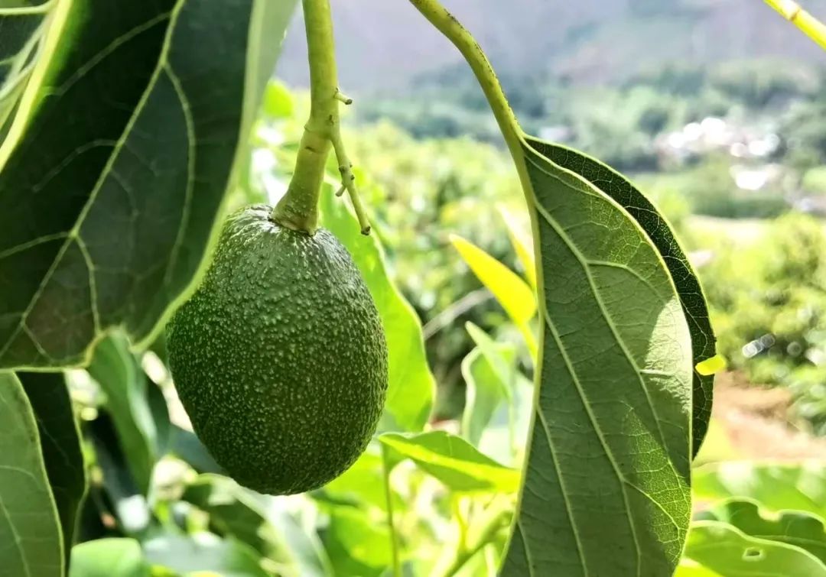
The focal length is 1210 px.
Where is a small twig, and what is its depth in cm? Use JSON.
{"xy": [349, 179], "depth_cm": 36.4}
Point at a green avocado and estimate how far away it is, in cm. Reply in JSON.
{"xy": [281, 356], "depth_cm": 36.3}
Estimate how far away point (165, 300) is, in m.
0.270
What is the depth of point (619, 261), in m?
0.361
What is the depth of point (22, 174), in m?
0.267
